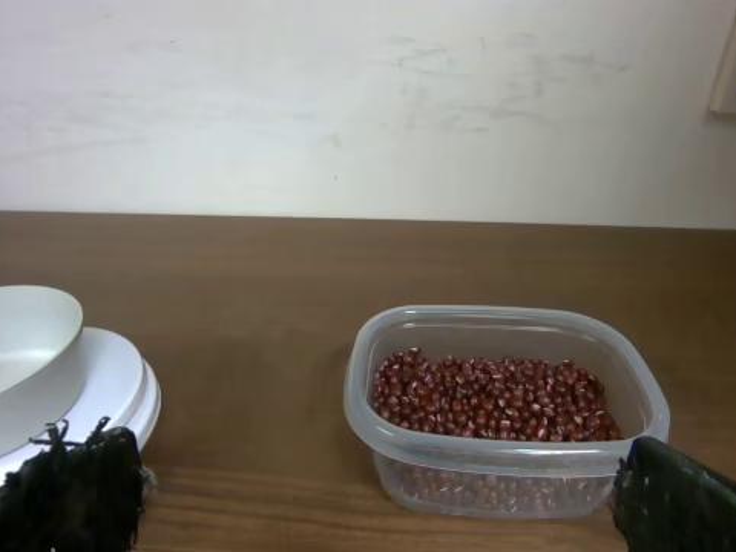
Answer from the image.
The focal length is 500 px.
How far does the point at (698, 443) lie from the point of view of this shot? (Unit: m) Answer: 0.306 metres.
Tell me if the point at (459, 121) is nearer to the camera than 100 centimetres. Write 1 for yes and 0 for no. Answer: 1
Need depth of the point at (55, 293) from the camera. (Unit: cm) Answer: 31.1 centimetres.
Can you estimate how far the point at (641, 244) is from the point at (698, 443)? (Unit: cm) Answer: 30.4 centimetres.
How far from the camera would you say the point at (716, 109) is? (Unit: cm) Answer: 51.9 centimetres.
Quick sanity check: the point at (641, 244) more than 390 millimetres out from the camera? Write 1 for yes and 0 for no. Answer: 1
